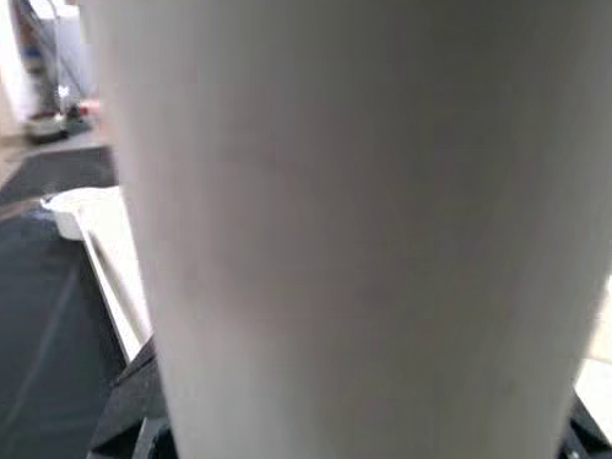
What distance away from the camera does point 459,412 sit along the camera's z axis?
0.056 m

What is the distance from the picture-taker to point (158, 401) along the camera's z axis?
67mm

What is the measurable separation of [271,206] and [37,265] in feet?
1.547

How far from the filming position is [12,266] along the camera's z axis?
0.447m

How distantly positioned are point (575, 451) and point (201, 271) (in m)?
0.051

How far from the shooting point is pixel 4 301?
401 millimetres

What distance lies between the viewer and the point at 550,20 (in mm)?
43

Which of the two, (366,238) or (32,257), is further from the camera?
(32,257)

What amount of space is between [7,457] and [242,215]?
1.006 ft

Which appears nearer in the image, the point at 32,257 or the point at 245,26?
the point at 245,26

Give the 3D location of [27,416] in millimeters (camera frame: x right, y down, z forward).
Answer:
(-171, 115, 298)

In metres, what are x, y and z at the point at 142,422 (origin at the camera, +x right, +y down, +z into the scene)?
(-0.022, 0.026, 0.065)

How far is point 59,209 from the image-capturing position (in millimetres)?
466

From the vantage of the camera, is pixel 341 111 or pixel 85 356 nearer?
pixel 341 111

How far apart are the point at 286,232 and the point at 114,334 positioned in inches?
13.83

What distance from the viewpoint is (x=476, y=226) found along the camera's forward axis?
4.8cm

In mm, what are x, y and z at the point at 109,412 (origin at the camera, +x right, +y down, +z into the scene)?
(-29, 27, 71)

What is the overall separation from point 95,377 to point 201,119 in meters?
0.326

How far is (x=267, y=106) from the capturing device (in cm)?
4.5

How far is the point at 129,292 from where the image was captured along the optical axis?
34.4 centimetres
